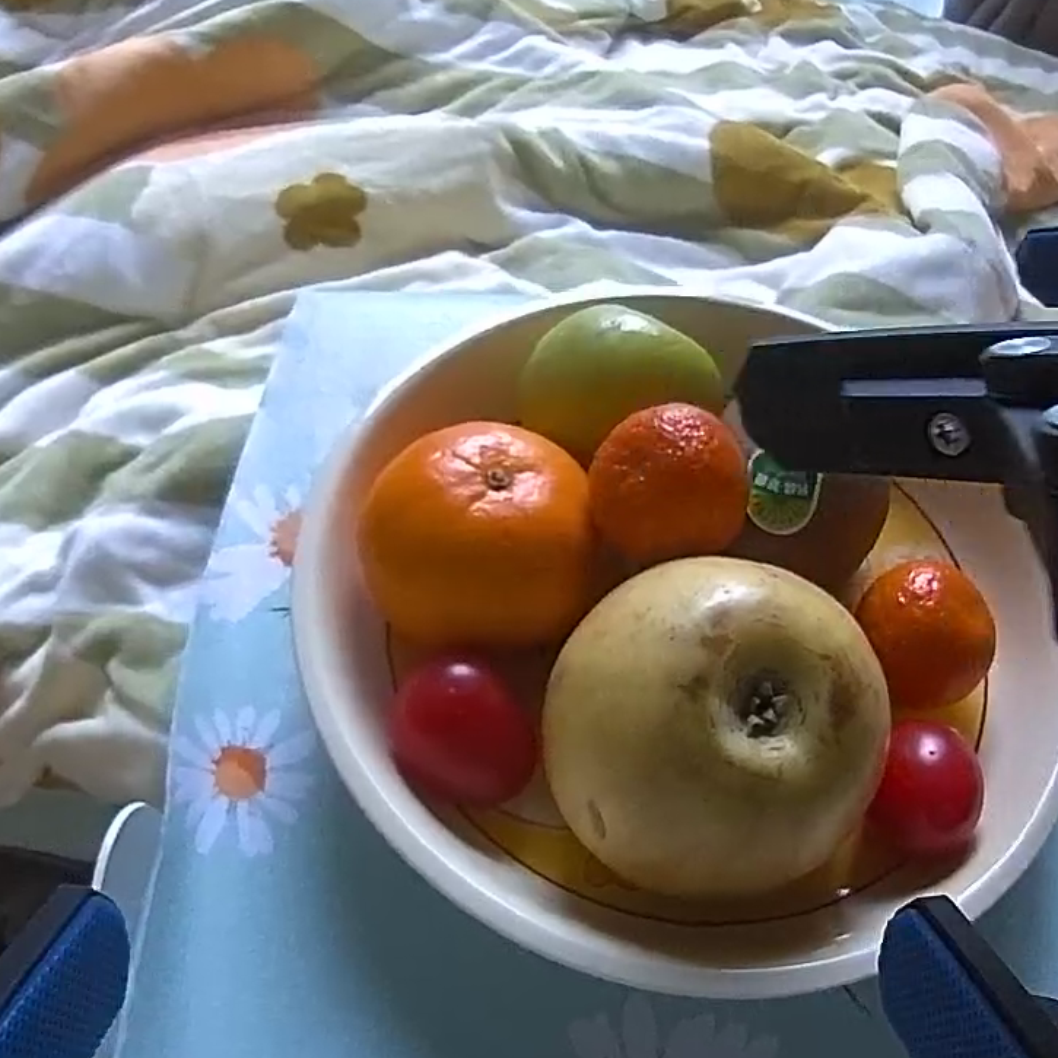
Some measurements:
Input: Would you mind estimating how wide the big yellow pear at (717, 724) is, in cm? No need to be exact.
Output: 7cm
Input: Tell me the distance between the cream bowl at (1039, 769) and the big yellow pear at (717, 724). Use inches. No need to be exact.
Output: 4in
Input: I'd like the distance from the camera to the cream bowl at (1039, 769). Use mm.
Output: 184mm
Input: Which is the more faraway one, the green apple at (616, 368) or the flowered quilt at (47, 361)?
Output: The flowered quilt
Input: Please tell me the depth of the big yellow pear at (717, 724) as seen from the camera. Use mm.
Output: 154mm
